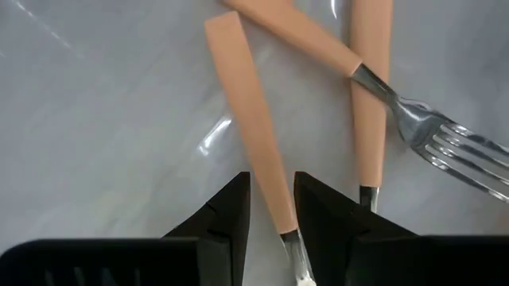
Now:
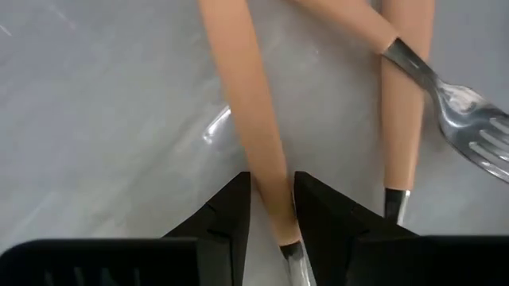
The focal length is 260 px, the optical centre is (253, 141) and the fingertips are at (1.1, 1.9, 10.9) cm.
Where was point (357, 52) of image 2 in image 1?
[331, 76]
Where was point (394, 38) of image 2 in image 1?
[359, 64]
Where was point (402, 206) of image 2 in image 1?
[373, 200]
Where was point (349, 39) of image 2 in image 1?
[324, 66]
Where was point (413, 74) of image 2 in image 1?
[376, 92]
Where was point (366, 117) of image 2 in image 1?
[341, 128]
